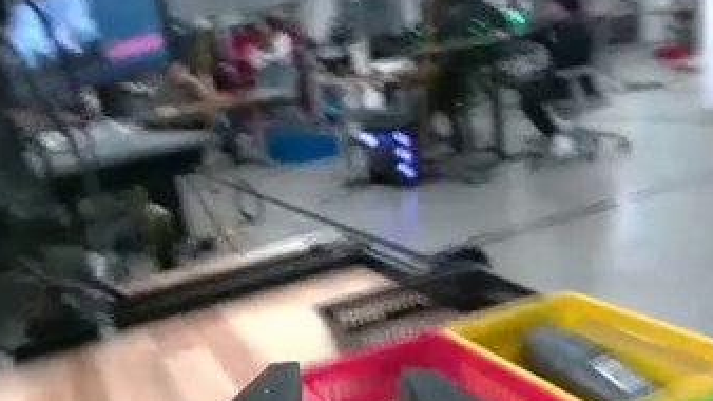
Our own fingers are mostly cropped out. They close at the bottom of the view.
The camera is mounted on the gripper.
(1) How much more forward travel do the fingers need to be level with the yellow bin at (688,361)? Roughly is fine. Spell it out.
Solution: twenty-seven centimetres
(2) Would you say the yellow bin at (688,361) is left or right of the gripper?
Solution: right
